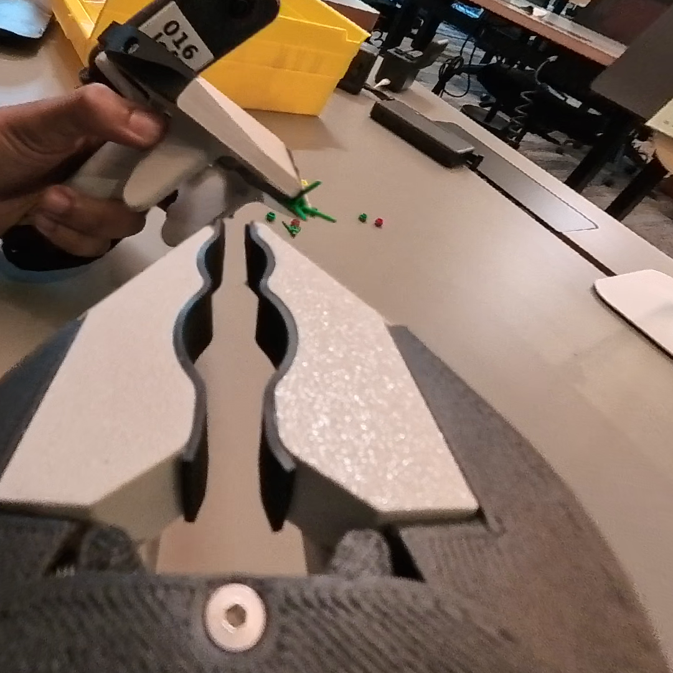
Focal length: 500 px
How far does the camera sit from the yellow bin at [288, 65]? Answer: 0.49 m
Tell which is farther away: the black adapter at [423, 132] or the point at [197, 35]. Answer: The black adapter at [423, 132]
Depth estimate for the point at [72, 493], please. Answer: 0.06 m
